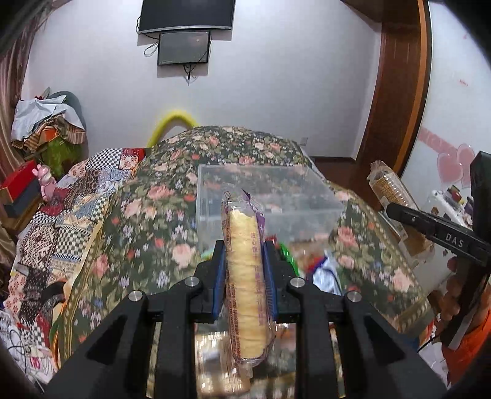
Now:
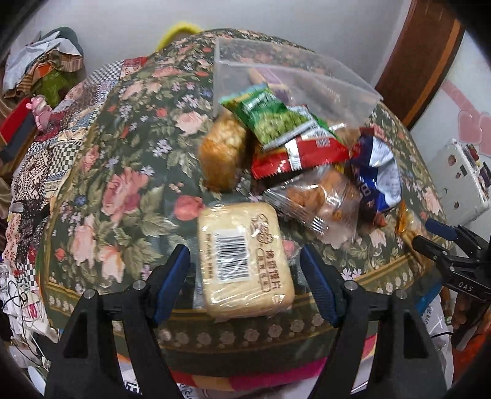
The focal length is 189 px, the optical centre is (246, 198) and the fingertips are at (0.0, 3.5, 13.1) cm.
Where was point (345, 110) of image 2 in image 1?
[312, 223]
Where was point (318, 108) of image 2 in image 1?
[289, 229]
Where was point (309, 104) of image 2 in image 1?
[280, 228]
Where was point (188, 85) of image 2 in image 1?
[179, 214]
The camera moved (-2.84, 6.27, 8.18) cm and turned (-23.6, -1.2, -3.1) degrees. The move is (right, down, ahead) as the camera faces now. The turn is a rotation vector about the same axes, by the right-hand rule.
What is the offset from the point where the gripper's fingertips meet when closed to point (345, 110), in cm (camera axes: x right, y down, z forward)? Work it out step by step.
Same point in image 1: (312, 223)
Lens distortion: too large to triangulate
Depth ≈ 23.3 cm
Right of the camera ≈ 14.8 cm
Down from the camera ≈ -13.2 cm
From the fingertips = (right, down, depth) - fingertips = (14.8, -13.2, 23.3) - (0.0, 3.5, 13.1) = (14.8, -16.7, 10.2) cm
Would closing now pinch that exact spot? no
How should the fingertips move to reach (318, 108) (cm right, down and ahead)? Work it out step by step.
Same point in image 1: (289, 229)
Lens distortion: too large to triangulate
Depth ≈ 23.1 cm
Right of the camera ≈ 10.3 cm
Down from the camera ≈ -12.7 cm
From the fingertips = (right, down, depth) - fingertips = (10.3, -12.7, 23.1) - (0.0, 3.5, 13.1) = (10.3, -16.2, 10.0) cm
Would closing now pinch that exact spot? no
